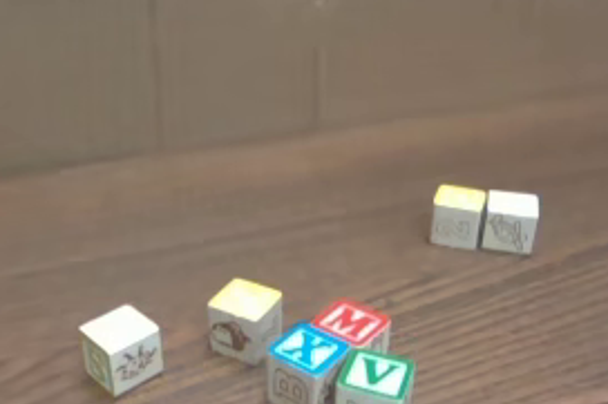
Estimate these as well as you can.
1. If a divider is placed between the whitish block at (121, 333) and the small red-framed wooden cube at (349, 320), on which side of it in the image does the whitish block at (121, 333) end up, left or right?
left
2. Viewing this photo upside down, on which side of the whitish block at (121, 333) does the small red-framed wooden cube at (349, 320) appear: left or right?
left
